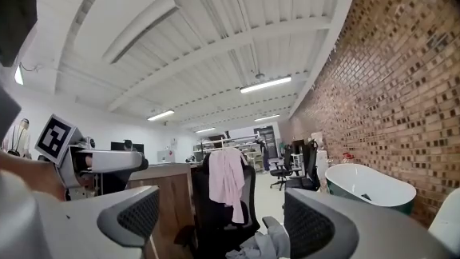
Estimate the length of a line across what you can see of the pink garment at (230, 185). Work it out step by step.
Real size ≈ 26.4 cm
Edge pixels: (208, 185), (243, 185)
Size in pixels = 243 - 208 = 35 px
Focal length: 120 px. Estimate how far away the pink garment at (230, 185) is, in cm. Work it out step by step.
Depth = focal length × real size / size in pixels = 120 × 26.4 / 35 = 90.5 cm
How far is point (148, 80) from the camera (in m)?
2.33
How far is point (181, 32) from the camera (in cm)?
148.4
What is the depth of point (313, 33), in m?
1.49
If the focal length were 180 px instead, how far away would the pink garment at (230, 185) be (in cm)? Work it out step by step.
Depth = focal length × real size / size in pixels = 180 × 26.4 / 35 = 135.8 cm
